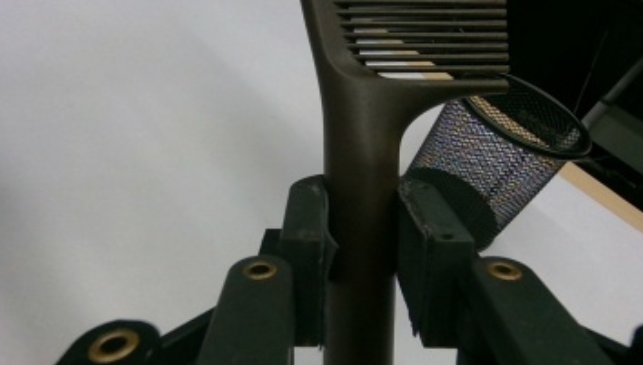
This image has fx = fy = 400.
How much distance separates the camera from the cup at pixel 511,149, in cm? Tell me briefly. Answer: Estimated at 21.6 cm.
How much distance separates the camera from the comb handle at pixel 360,204, in cm? Tell me briefly. Answer: Estimated at 8.0 cm.
How much distance separates the camera from the spot at pixel 4,324, in cm? Tell me briefly. Answer: Estimated at 16.7 cm.
How much distance separates the camera from the spot at pixel 98,220, in cm? Tell me briefly. Answer: Estimated at 21.4 cm.
How much distance separates the camera from the spot at pixel 642,246, in cm? Tell me briefly. Answer: Estimated at 34.9 cm.
How much distance separates the camera from the spot at pixel 373,226, in cm? Tell me briefly. Answer: Estimated at 8.1 cm.
distance from the comb handle at pixel 360,204 to the cup at pixel 511,149, in cm? Tell me briefly. Answer: About 16.8 cm apart.
For the spot at pixel 622,135 and the spot at pixel 565,197, which is farther from the camera? Tell me briefly. Answer: Probably the spot at pixel 622,135.
